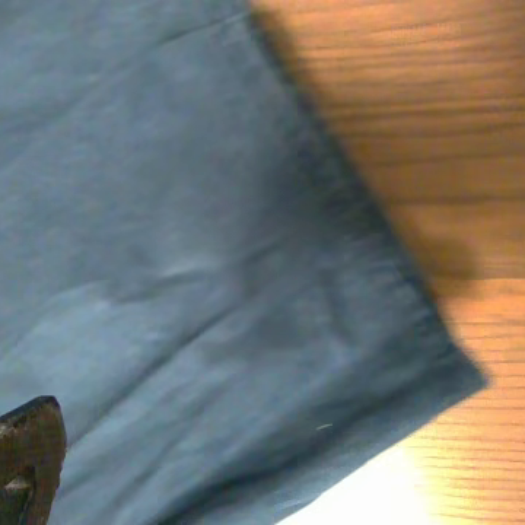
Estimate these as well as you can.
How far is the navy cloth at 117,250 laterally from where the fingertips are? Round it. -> 8 centimetres to the left
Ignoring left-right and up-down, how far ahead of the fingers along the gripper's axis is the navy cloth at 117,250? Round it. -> around 12 centimetres
